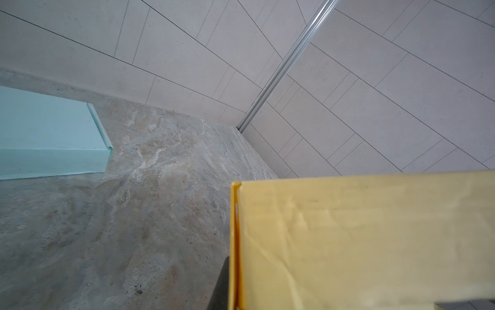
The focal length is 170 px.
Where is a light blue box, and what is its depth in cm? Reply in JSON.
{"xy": [54, 138], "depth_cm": 20.9}
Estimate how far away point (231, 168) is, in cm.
51.4
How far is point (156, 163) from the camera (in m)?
0.345
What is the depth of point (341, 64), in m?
0.643
